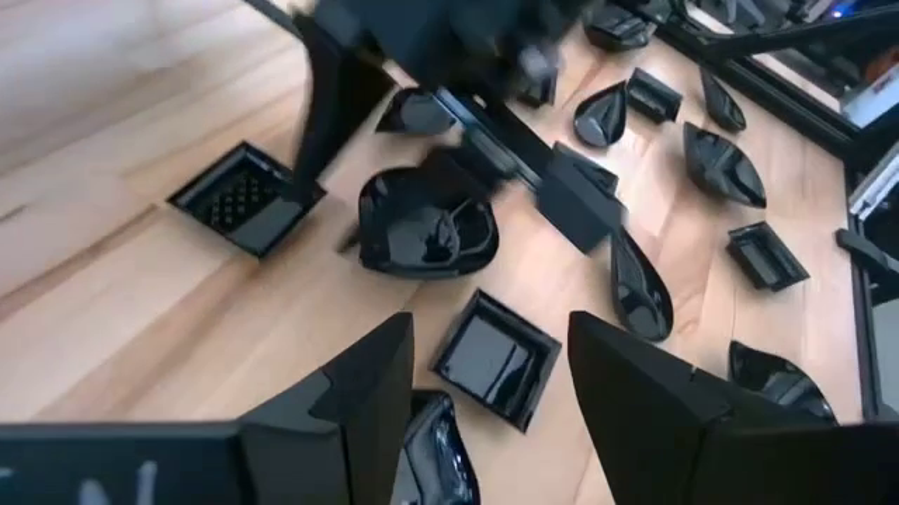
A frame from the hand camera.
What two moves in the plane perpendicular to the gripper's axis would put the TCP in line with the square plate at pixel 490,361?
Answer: Right 0.4 in and down 3.6 in.
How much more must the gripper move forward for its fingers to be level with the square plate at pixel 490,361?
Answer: 5.2 in.
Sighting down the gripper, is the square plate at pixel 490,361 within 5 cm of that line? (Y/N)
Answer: N.
